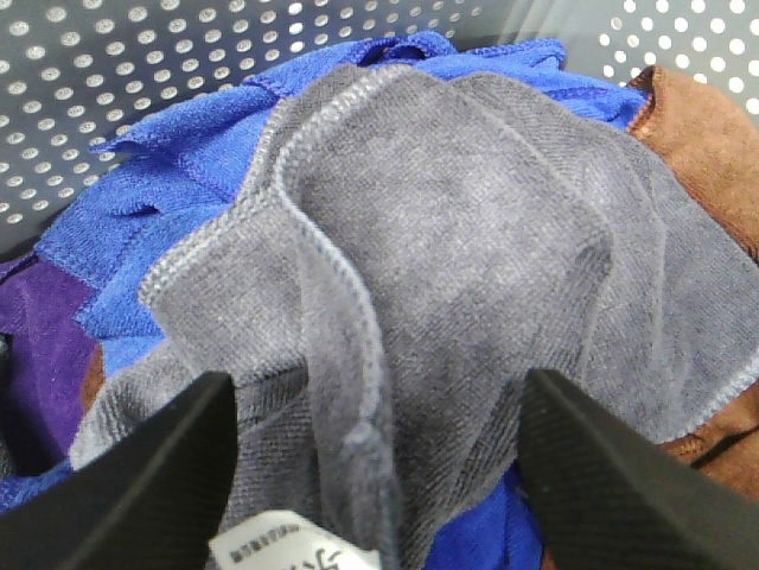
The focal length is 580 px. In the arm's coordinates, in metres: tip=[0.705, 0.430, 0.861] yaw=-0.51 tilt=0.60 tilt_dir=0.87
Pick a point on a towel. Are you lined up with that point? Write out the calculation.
Towel: pixel (474, 238)
Going straight down, the gripper lands at: (377, 412)
Gap right in the picture ≈ 0.027 m
Gap up in the picture ≈ 0.042 m
Picture right, in the arm's axes = (cos(yaw), sin(yaw)) = (cos(-0.51), sin(-0.51)) = (0.873, -0.488)
Picture up, in the arm's axes = (-sin(yaw), cos(yaw)) = (0.488, 0.873)
Move = gap right × picture right + gap up × picture up = 0.027 × (0.873, -0.488) + 0.042 × (0.488, 0.873) = (0.044, 0.023) m
New position = tip + move = (0.705, 0.430) + (0.044, 0.023) = (0.749, 0.453) m
Distance to move = √(0.044² + 0.023²) = 0.050 m
Lined up (within 0.02 m)? 0.050 ≥ 0.02, so no
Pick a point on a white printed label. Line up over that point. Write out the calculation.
White printed label: pixel (286, 548)
Going straight down, the gripper lands at: (377, 412)
Gap right in the picture ≈ -0.017 m
Gap up in the picture ≈ -0.023 m
Picture right, in the arm's axes = (cos(yaw), sin(yaw)) = (cos(-0.51), sin(-0.51)) = (0.873, -0.488)
Picture up, in the arm's axes = (-sin(yaw), cos(yaw)) = (0.488, 0.873)
Move = gap right × picture right + gap up × picture up = -0.017 × (0.873, -0.488) + (-0.023) × (0.488, 0.873) = (-0.026, -0.012) m
New position = tip + move = (0.705, 0.430) + (-0.026, -0.012) = (0.679, 0.418) m
Distance to move = √((-0.026)² + (-0.012)²) = 0.029 m
Lined up before moving (within 0.02 m)? 0.029 ≥ 0.02, so no
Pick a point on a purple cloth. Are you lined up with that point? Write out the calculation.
Purple cloth: pixel (36, 344)
Going straight down, the gripper lands at: (377, 412)
Gap right in the picture ≈ -0.112 m
Gap up in the picture ≈ 0.020 m
Picture right, in the arm's axes = (cos(yaw), sin(yaw)) = (cos(-0.51), sin(-0.51)) = (0.873, -0.488)
Picture up, in the arm's axes = (-sin(yaw), cos(yaw)) = (0.488, 0.873)
Move = gap right × picture right + gap up × picture up = -0.112 × (0.873, -0.488) + 0.020 × (0.488, 0.873) = (-0.088, 0.072) m
New position = tip + move = (0.705, 0.430) + (-0.088, 0.072) = (0.617, 0.502) m
Distance to move = √((-0.088)² + 0.072²) = 0.114 m
Lined up (within 0.02 m)? 0.114 ≥ 0.02, so no
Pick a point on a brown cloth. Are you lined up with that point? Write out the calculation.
Brown cloth: pixel (700, 143)
Going straight down, the gripper lands at: (377, 412)
Gap right in the picture ≈ 0.125 m
Gap up in the picture ≈ 0.093 m
Picture right, in the arm's axes = (cos(yaw), sin(yaw)) = (cos(-0.51), sin(-0.51)) = (0.873, -0.488)
Picture up, in the arm's axes = (-sin(yaw), cos(yaw)) = (0.488, 0.873)
Move = gap right × picture right + gap up × picture up = 0.125 × (0.873, -0.488) + 0.093 × (0.488, 0.873) = (0.155, 0.020) m
New position = tip + move = (0.705, 0.430) + (0.155, 0.020) = (0.860, 0.450) m
Distance to move = √(0.155² + 0.020²) = 0.156 m
Lined up (within 0.02 m)? 0.156 ≥ 0.02, so no
